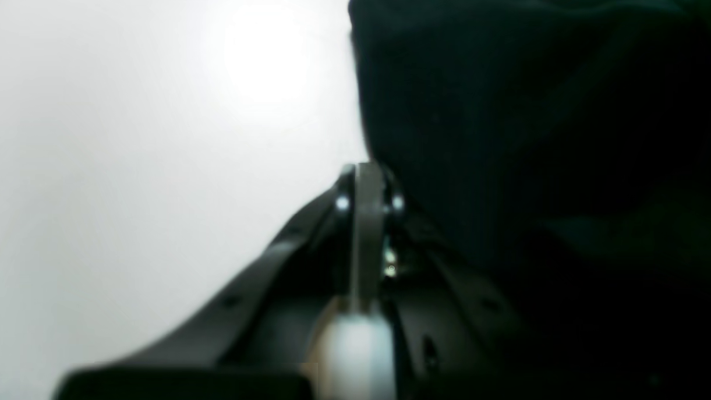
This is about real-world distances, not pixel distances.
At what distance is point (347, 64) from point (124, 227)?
97 mm

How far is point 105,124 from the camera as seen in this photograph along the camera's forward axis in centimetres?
11.1

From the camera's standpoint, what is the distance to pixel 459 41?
11.9cm

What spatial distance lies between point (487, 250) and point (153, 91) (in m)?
0.13

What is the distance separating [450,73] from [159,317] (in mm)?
135

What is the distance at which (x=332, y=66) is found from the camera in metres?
0.12

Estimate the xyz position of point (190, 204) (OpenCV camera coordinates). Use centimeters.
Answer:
(-5.7, 0.1, 11.1)

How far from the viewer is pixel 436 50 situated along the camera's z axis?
118mm

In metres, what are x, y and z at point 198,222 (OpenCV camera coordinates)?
(-0.055, 0.008, 0.111)

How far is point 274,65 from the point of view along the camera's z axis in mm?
116

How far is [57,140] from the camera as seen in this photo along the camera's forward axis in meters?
0.11

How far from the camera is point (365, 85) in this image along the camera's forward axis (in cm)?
11.6

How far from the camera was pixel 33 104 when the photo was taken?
0.11 meters

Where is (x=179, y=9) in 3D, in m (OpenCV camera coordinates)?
(-0.063, -0.068, 0.114)

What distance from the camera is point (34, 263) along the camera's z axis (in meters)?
0.11

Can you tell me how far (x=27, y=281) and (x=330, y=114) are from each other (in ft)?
0.39

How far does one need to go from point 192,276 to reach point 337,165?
0.06 metres

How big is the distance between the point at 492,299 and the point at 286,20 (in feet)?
0.38
